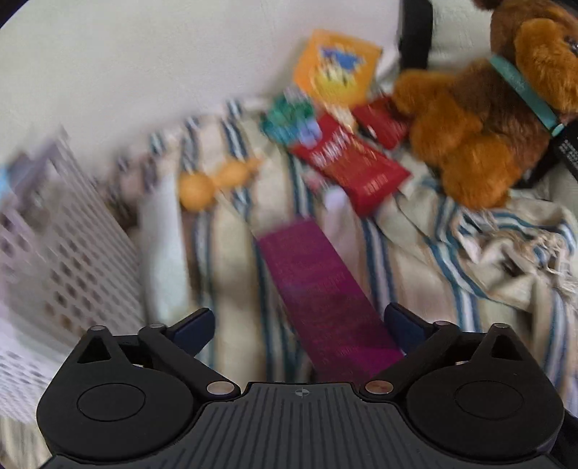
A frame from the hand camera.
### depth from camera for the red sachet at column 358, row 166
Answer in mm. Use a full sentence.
The red sachet at column 358, row 166 lies at roughly 216 mm from the camera.

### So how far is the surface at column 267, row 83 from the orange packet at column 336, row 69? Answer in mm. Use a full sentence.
From the surface at column 267, row 83 to the orange packet at column 336, row 69 it is 99 mm.

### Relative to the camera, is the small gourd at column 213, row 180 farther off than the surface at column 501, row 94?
Yes

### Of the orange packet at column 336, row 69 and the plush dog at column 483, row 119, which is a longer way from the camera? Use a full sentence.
For the orange packet at column 336, row 69 versus the plush dog at column 483, row 119, the deeper object is the orange packet.

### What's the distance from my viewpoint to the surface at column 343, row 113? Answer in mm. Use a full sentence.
The range from the camera to the surface at column 343, row 113 is 240 mm.

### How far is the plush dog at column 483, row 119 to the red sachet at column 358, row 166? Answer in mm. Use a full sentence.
A straight line from the plush dog at column 483, row 119 to the red sachet at column 358, row 166 would be 115 mm long.

